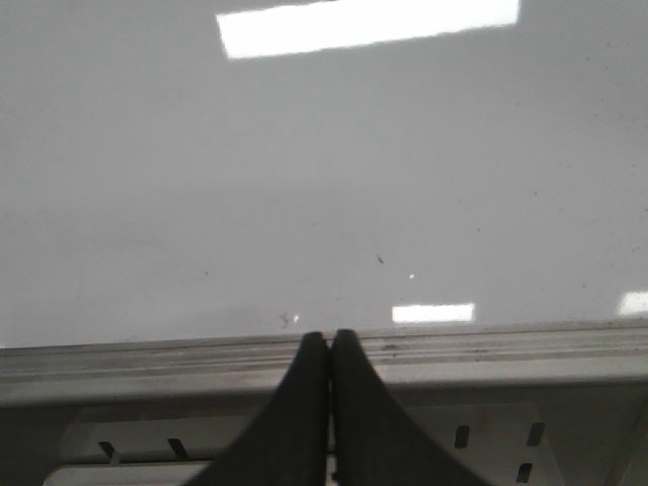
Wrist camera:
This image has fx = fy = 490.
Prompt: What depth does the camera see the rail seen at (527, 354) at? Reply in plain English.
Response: About 165 mm.

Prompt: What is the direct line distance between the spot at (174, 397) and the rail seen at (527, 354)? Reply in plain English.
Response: About 122 mm, straight-line.

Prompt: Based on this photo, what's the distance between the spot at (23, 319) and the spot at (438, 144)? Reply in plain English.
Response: approx 168 mm

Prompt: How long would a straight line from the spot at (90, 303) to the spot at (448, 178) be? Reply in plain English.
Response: 142 mm

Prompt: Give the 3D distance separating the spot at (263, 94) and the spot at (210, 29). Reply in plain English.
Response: It comes to 34 mm.

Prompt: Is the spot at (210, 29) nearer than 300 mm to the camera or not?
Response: yes

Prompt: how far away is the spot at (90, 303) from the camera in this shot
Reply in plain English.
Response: Approximately 186 mm.

